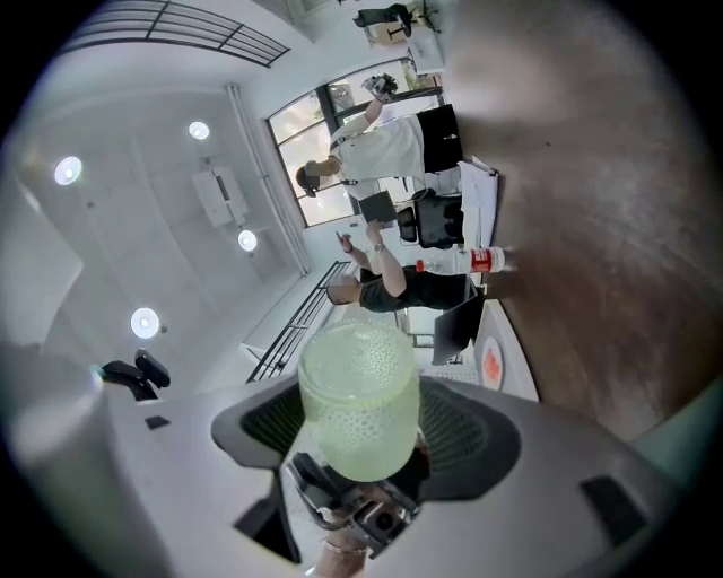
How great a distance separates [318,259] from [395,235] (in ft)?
8.153

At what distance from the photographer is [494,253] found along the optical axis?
34.6 centimetres

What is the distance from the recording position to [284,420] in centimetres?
7.8

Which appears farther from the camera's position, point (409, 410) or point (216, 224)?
point (216, 224)

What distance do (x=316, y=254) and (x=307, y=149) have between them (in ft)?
9.537

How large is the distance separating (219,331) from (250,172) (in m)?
4.163

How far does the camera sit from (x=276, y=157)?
141.66 inches

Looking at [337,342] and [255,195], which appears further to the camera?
[255,195]

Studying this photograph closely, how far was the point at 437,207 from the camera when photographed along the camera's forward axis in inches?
52.23

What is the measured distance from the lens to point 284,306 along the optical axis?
407.2cm

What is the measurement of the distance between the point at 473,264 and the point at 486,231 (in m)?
0.140

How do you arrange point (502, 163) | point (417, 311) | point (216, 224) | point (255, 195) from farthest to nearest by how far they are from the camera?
point (417, 311) > point (255, 195) > point (216, 224) > point (502, 163)

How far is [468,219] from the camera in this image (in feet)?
1.803

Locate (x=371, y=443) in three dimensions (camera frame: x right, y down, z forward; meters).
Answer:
(0.005, 0.094, 0.086)

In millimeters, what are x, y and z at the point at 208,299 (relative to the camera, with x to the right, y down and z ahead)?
(-3712, 184, 3255)

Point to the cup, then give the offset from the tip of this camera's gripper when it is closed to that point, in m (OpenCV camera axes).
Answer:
[358,411], offset (0.004, 0.012, -0.025)

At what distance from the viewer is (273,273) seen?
5.053 meters

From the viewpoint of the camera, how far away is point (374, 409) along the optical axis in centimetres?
8.2
